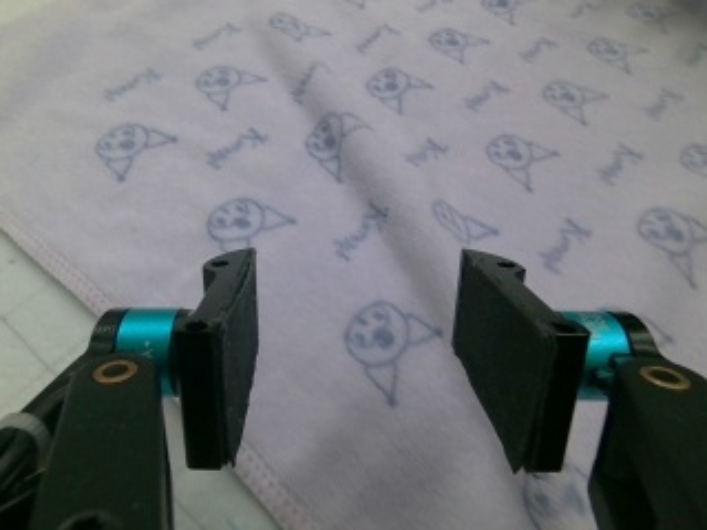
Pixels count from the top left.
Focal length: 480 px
In this image, is the spot at column 610, row 489 over 0.1 m away from the camera? No.
What is the Euclidean distance between the spot at column 533, row 363 and the spot at column 387, row 144 (metres)? Use a full sentence. As the crow flies, the spot at column 533, row 363 to the spot at column 387, row 144 is 0.131 m.
Depth check: is the spot at column 381, row 350 in front of the spot at column 29, row 171 from the camera's point of view? Yes.
Give an estimate of the distance between the spot at column 193, row 285 and the spot at column 610, row 489. (in metres) Use a full sentence. Going straight from the spot at column 193, row 285 to the spot at column 610, row 489 covers 0.116 m.
Between the spot at column 226, row 219 and the spot at column 381, row 350, what's the distance (metres)? Use a full sentence. The straight-line distance between the spot at column 226, row 219 and the spot at column 381, row 350 is 0.069 m.
The spot at column 533, row 363 or the spot at column 226, row 219: which one is nearer the camera? Use a full sentence. Of the spot at column 533, row 363 and the spot at column 226, row 219, the one in front from the camera's view is the spot at column 533, row 363.
